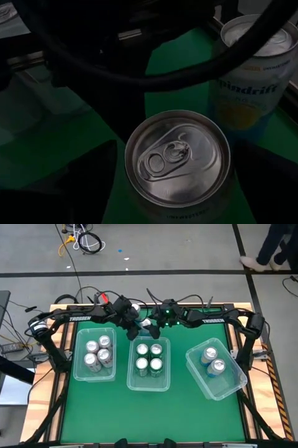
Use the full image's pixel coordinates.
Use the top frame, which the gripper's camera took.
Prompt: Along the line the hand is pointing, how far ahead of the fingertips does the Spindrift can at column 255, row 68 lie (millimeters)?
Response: 48mm

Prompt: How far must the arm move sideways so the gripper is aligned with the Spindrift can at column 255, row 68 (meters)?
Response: 0.063m to the right

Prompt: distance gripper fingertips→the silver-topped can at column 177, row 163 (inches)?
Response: 0.4in

